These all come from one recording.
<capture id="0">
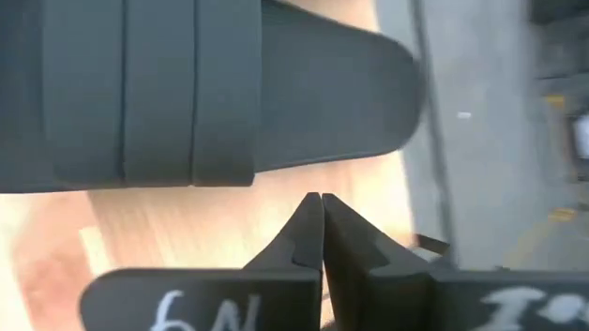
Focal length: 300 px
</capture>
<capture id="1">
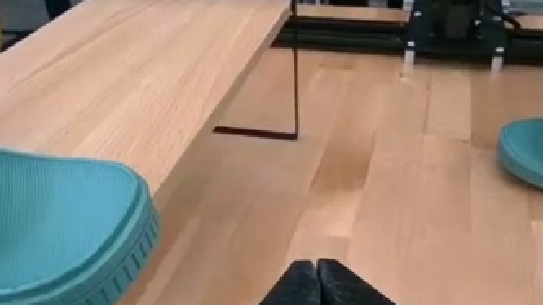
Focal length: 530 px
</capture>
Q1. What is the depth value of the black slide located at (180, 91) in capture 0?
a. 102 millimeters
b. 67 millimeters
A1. a

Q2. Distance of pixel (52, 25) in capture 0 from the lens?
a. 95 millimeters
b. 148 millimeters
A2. a

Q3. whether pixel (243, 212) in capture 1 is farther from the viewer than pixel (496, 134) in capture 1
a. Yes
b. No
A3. b

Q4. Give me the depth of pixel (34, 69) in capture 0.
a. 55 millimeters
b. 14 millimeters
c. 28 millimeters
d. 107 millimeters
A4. d

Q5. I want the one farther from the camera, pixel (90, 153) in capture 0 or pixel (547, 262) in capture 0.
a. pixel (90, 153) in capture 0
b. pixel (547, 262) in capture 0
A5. b

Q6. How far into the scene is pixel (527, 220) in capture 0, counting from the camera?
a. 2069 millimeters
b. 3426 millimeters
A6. a

